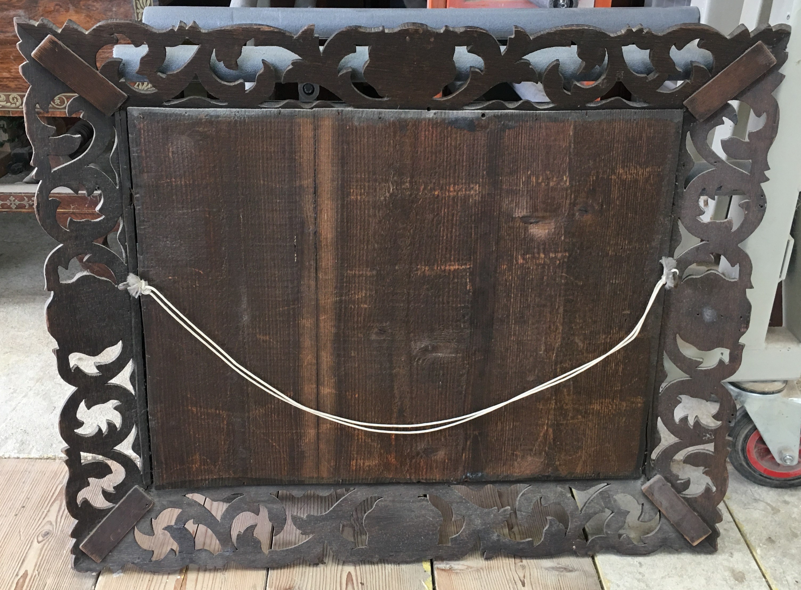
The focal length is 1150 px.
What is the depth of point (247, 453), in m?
1.80
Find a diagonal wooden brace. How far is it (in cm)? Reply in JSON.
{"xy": [78, 75], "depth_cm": 160.2}
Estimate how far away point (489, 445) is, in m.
1.81
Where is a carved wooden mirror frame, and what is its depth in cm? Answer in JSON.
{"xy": [403, 86], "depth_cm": 163.7}
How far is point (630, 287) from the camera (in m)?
1.75
